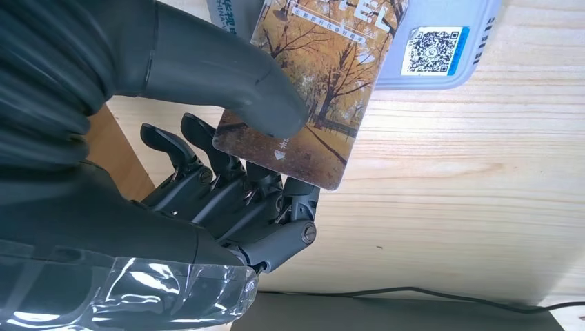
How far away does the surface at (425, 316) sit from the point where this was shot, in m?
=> 0.353 m
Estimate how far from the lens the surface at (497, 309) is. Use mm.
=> 352 mm
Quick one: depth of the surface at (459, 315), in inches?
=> 13.8 in
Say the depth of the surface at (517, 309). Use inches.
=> 13.6 in
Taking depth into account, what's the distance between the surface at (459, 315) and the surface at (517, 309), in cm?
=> 6.6 cm
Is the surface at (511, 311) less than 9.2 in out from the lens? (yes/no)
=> No
